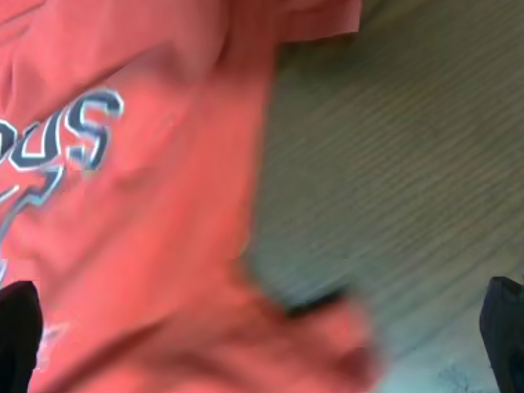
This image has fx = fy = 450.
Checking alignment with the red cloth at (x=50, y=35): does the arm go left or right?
Confirmed: left.

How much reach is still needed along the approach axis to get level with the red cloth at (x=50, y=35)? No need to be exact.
The red cloth at (x=50, y=35) is 8 in ahead.

